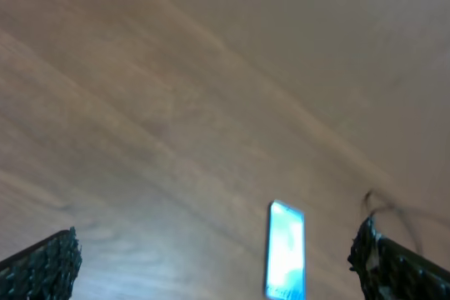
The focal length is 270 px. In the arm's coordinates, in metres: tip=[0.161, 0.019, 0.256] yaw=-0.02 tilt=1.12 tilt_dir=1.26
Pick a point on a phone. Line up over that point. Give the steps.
Phone: pixel (286, 244)
Going straight down, the gripper lands at: (78, 298)
Offset right in the image ≈ 0.302 m
Offset up in the image ≈ 0.095 m
Image right, in the arm's axes = (cos(yaw), sin(yaw)) = (cos(-0.02), sin(-0.02)) = (1.000, -0.020)
Image up, in the arm's axes = (-sin(yaw), cos(yaw)) = (0.020, 1.000)
Move = offset right · image right + offset up · image up = 0.302 · (1.000, -0.020) + 0.095 · (0.020, 1.000) = (0.304, 0.089) m
Target = tip + move = (0.161, 0.019) + (0.304, 0.089) = (0.465, 0.108) m
Distance to move = √(0.304² + 0.089²) = 0.317 m
Lined up before the move (within 0.02 m)? 0.317 ≥ 0.02, so no
